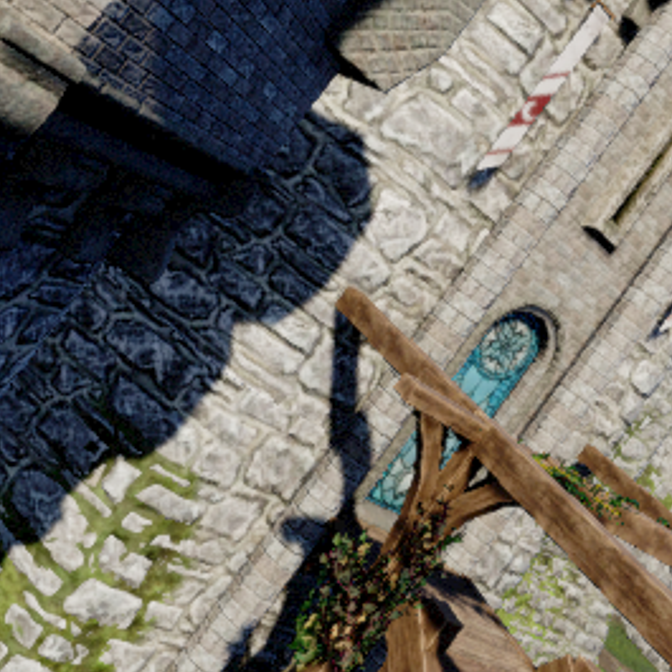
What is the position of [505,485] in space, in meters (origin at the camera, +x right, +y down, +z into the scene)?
(1.56, 1.29, 7.50)

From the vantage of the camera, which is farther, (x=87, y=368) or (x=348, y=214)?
(x=87, y=368)

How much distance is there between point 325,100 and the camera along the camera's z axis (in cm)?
1067

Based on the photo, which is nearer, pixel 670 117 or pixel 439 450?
pixel 439 450

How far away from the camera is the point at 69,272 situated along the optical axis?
6912mm

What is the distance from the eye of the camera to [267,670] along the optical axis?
1333 centimetres

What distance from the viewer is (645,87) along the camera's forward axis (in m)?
10.6

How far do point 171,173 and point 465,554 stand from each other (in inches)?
351

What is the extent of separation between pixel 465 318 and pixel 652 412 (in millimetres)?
10762

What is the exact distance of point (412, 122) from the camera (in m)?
10.4

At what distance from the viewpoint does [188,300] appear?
36.5 ft

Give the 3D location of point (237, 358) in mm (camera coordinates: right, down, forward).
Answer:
(-1231, 209, 10963)

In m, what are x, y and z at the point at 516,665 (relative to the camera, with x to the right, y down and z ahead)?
(2.47, 4.27, 11.47)

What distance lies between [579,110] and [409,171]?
2.77 metres

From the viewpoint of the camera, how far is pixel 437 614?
30.8ft

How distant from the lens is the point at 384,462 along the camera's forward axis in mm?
12229

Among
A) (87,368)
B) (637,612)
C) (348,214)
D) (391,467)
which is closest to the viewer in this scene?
(637,612)

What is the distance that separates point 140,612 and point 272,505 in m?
2.13

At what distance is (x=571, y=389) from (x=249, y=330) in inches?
207

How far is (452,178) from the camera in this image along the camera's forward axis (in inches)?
423

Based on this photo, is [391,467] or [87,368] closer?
[87,368]

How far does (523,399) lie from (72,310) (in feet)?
22.4

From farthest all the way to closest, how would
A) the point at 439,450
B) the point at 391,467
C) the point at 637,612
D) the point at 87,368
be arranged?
1. the point at 391,467
2. the point at 87,368
3. the point at 439,450
4. the point at 637,612
